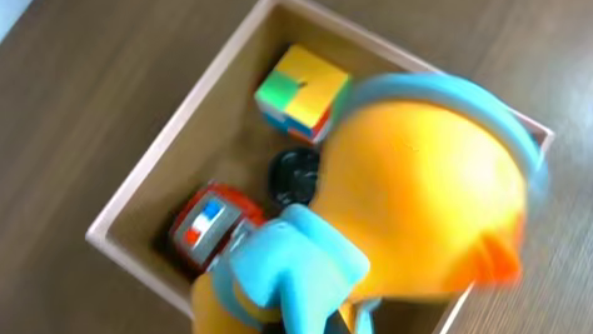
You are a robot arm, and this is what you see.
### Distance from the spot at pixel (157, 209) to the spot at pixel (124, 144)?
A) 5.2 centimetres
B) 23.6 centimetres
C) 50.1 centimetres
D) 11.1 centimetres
D

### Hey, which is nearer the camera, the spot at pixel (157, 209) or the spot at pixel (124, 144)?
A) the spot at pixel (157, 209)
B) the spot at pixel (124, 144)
A

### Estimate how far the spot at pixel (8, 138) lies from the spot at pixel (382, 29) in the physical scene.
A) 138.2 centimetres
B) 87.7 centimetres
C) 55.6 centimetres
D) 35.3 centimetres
D

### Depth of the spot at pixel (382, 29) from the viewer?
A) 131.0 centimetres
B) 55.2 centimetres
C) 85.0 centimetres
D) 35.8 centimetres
D

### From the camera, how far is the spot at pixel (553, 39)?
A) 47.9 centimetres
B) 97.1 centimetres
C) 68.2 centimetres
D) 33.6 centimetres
D

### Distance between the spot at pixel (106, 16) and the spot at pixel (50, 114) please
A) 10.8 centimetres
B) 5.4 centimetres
A

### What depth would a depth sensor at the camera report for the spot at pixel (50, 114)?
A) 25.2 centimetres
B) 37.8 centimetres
B

